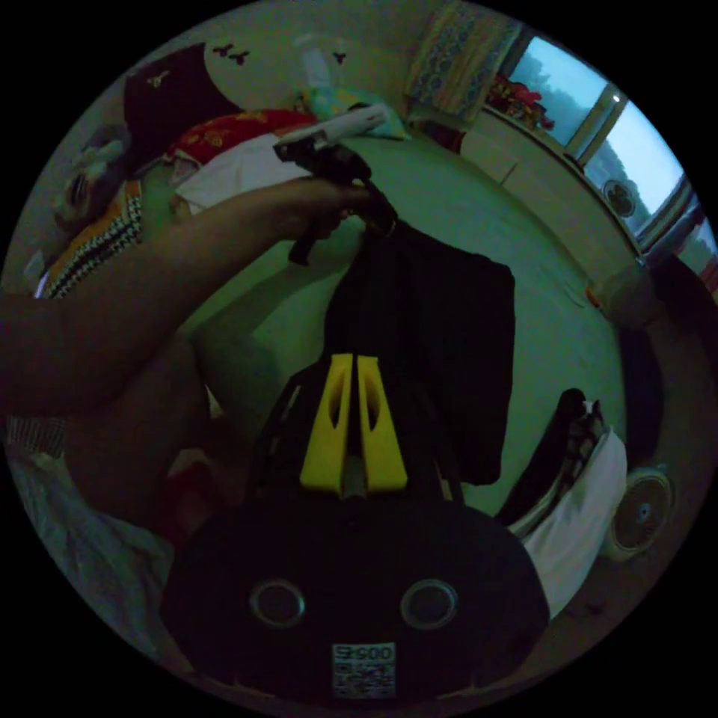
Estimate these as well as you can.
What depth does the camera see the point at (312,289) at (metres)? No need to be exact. Roughly 0.36 m.
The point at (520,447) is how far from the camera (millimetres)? 330 mm.
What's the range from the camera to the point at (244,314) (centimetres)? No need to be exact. Close to 33 cm.
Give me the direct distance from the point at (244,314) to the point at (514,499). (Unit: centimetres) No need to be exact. Best guess: 60 cm.
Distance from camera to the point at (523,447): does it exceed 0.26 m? Yes.
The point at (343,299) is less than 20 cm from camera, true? No.
